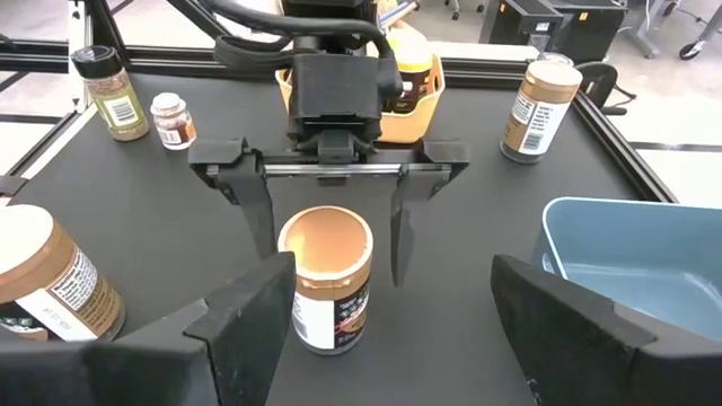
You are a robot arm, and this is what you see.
In the plane perpendicular to the gripper's axis, the tool must move to align with the jar @ (96, 61) by 300 millimeters to the left and 63 millimeters up.
In the pointing direction, the distance still to close between the jaws and the blue bin @ (635, 249) is 205 millimeters.
The blue bin @ (635, 249) is positioned to the gripper's right.
Right now, the tan lid @ (327, 236) is 125 millimeters from the gripper tips.
Along the tool axis, the jar @ (96, 61) sits beyond the tool tip by 324 millimeters.
